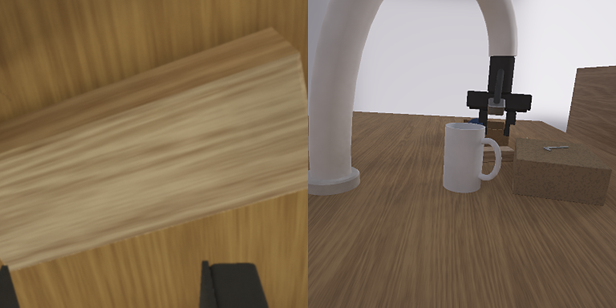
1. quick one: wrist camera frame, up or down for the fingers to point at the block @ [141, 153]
up
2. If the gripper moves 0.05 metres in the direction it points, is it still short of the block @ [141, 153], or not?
no
